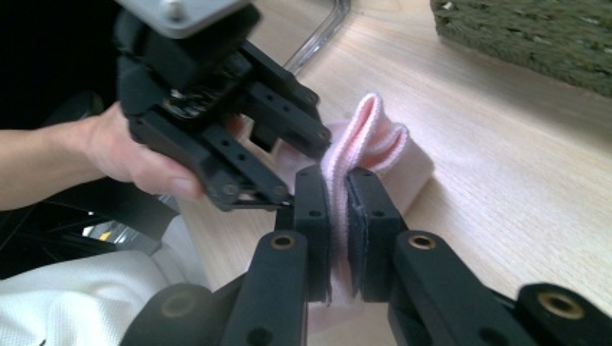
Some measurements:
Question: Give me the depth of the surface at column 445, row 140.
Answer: 17.2 cm

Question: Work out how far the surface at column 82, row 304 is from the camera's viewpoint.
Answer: 29.6 cm

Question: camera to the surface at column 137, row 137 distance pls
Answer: 14.3 cm

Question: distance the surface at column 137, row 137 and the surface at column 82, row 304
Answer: 24.9 cm

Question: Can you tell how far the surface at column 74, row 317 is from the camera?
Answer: 29.0 cm

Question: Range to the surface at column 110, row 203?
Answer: 46.6 cm

